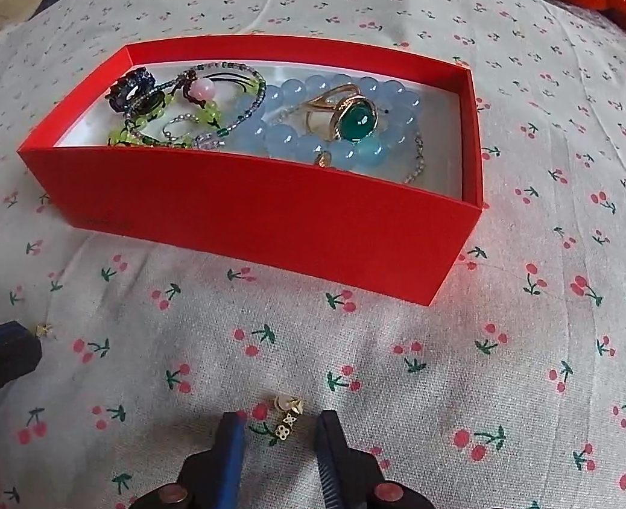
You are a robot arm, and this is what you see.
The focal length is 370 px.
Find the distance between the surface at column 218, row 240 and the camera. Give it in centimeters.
14.1
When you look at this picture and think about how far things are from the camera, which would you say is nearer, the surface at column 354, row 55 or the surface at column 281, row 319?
surface at column 281, row 319
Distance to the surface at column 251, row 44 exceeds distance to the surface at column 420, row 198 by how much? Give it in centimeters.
6.4
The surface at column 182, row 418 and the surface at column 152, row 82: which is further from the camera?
surface at column 152, row 82
